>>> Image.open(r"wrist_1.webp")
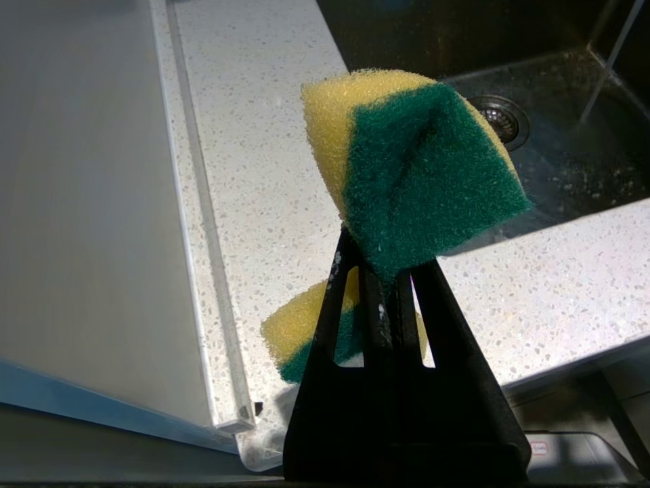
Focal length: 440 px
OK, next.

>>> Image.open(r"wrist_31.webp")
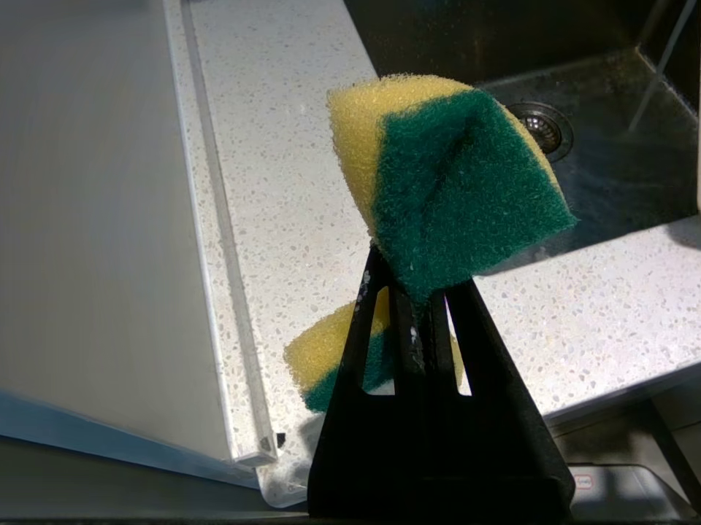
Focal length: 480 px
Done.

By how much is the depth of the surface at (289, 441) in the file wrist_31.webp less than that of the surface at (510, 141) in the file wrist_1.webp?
383 millimetres

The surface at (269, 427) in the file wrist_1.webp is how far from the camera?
278 millimetres

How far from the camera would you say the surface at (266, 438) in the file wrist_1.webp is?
275 millimetres

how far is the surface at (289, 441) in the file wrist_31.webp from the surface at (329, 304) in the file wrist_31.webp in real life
93 millimetres

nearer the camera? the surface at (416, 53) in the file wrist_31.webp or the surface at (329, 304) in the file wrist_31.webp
the surface at (329, 304) in the file wrist_31.webp

